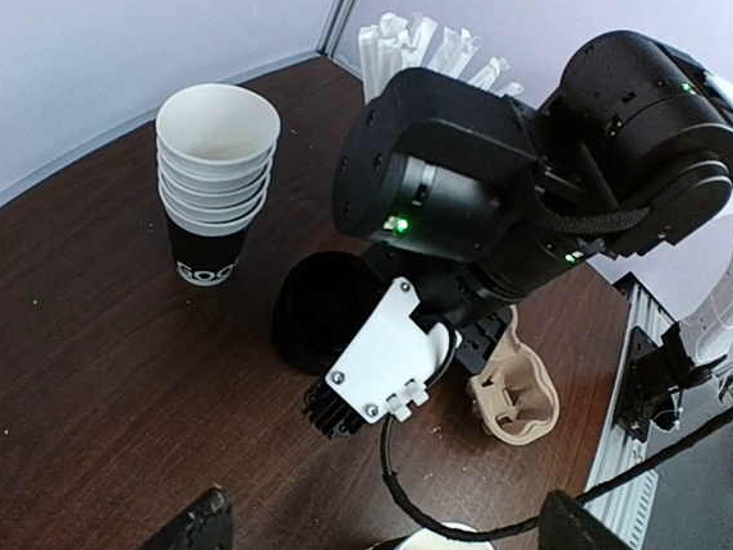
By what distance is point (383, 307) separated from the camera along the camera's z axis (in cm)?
23.3

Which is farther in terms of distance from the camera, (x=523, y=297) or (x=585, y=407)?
(x=585, y=407)

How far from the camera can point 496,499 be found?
0.376 m

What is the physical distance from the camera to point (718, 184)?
11.7cm

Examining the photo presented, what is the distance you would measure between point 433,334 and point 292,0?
23.68 inches

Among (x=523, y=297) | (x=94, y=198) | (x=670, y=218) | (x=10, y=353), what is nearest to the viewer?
(x=670, y=218)

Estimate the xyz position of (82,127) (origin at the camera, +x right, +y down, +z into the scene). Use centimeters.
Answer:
(-34.5, -18.2, 42.6)

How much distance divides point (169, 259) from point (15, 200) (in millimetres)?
205

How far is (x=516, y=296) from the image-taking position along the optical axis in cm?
21.4

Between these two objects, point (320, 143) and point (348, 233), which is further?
point (320, 143)

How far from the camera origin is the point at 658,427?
50.7cm

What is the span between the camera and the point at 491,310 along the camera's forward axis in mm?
227

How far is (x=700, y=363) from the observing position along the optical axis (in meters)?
0.416

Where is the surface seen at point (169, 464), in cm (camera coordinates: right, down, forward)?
(-16.0, 15.1, 29.9)

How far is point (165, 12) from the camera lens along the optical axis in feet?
1.356

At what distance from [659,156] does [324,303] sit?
11.24 inches

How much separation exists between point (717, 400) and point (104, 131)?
1.088m

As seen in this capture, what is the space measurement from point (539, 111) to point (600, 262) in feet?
2.125

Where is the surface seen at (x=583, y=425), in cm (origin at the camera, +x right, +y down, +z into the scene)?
(27.0, 18.5, 46.6)

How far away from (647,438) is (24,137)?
0.867 metres

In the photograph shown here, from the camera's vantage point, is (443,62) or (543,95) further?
(543,95)

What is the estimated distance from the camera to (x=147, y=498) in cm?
27.7

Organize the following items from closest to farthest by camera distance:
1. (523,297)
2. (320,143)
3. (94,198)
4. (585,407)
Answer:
(523,297) → (94,198) → (585,407) → (320,143)
